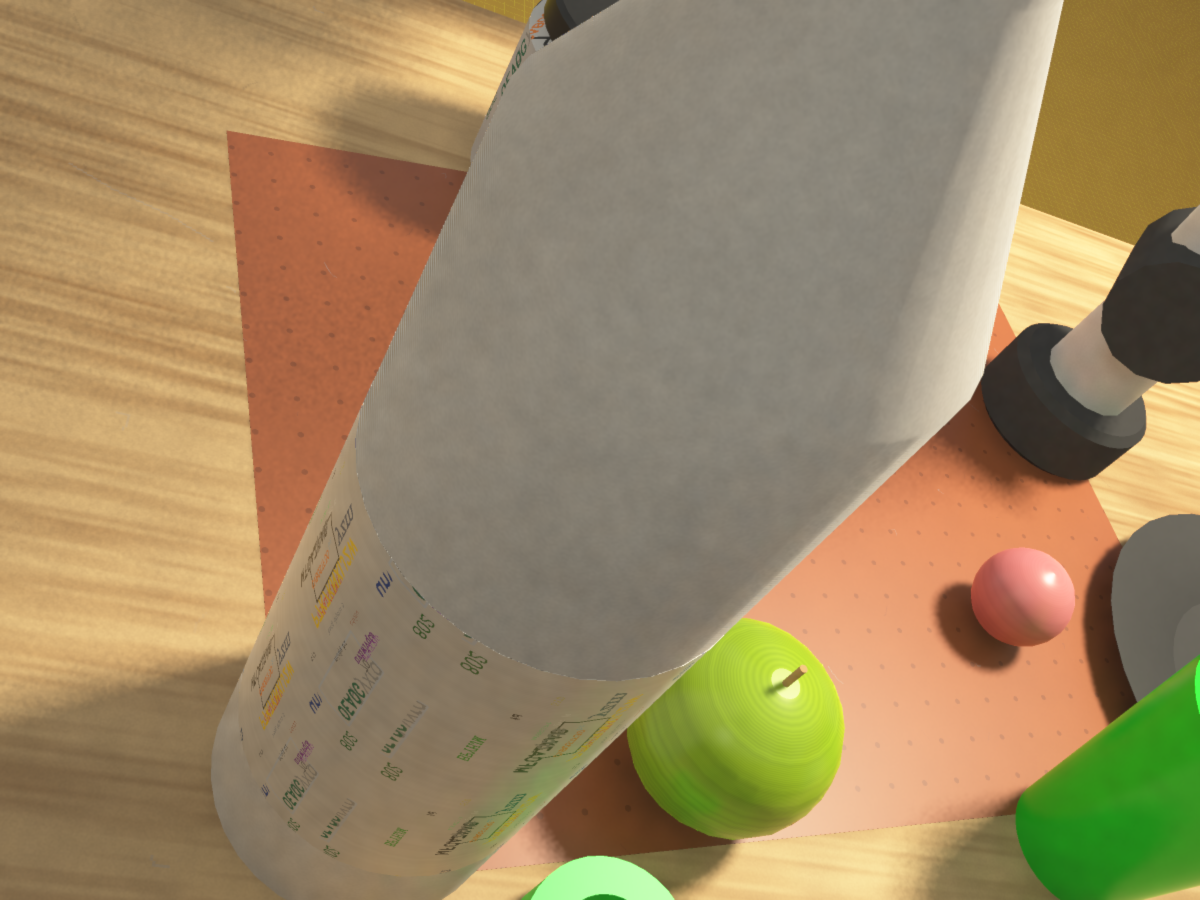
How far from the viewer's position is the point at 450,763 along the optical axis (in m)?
0.255

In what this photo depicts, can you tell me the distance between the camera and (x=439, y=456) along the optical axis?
20.1 centimetres

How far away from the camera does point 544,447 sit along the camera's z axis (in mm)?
183

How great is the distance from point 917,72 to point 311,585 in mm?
163

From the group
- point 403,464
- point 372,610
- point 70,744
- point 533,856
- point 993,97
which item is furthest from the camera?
point 533,856

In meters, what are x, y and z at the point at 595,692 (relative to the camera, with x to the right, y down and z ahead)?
(-0.001, 0.046, 0.230)

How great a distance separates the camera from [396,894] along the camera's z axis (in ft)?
1.049

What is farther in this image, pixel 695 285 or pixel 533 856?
pixel 533 856

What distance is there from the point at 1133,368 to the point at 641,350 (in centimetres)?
43.7

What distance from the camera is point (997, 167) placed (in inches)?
6.34

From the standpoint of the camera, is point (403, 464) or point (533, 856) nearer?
point (403, 464)

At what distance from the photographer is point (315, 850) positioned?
11.96 inches

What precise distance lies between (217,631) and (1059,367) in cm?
39.8

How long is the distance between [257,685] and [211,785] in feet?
0.208

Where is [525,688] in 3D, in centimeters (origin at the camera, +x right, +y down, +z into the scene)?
(-1.4, 4.4, 22.7)

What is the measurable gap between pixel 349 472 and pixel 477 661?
4.4 centimetres

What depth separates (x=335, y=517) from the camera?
242 mm

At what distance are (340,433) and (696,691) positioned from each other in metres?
0.157

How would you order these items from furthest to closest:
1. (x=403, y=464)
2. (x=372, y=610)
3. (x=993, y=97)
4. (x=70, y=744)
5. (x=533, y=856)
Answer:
(x=533, y=856)
(x=70, y=744)
(x=372, y=610)
(x=403, y=464)
(x=993, y=97)

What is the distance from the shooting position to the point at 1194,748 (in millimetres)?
377

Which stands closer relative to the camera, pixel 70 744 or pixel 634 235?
pixel 634 235

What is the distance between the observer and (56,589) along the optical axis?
35.5 cm

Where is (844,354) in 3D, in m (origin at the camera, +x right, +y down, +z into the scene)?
(0.033, -0.013, 0.164)
